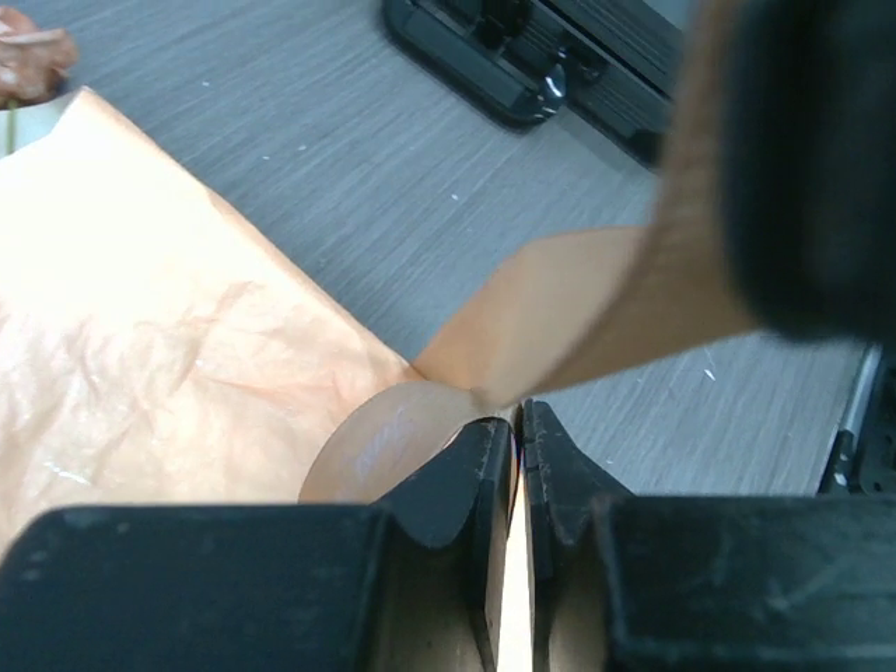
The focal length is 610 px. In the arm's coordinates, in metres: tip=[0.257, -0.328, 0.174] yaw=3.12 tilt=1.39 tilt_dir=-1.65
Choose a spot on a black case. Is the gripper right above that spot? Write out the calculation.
Black case: pixel (535, 56)
Where the gripper would land: (404, 533)
Error right in the image ≈ 0.051 m
Error up in the image ≈ 0.311 m
Image right, in the arm's axes = (cos(yaw), sin(yaw)) = (cos(3.12), sin(3.12)) = (-1.000, 0.022)
Image up, in the arm's axes = (-sin(yaw), cos(yaw)) = (-0.022, -1.000)
Move = error right × image right + error up × image up = 0.051 × (-1.000, 0.022) + 0.311 × (-0.022, -1.000) = (-0.058, -0.310) m
New position = tip + move = (0.257, -0.328) + (-0.058, -0.310) = (0.199, -0.638) m
Length of the move = √((-0.058)² + (-0.310)²) = 0.315 m
Lined up (within 0.02 m)? 0.315 ≥ 0.02, so no
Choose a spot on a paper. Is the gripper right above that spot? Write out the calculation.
Paper: pixel (156, 367)
Where the gripper would land: (404, 533)
Error right in the image ≈ -0.104 m
Error up in the image ≈ 0.038 m
Image right, in the arm's axes = (cos(yaw), sin(yaw)) = (cos(3.12), sin(3.12)) = (-1.000, 0.022)
Image up, in the arm's axes = (-sin(yaw), cos(yaw)) = (-0.022, -1.000)
Move = error right × image right + error up × image up = -0.104 × (-1.000, 0.022) + 0.038 × (-0.022, -1.000) = (0.103, -0.040) m
New position = tip + move = (0.257, -0.328) + (0.103, -0.040) = (0.360, -0.368) m
Length of the move = √(0.103² + (-0.040)²) = 0.110 m
Lined up (within 0.02 m)? 0.110 ≥ 0.02, so no
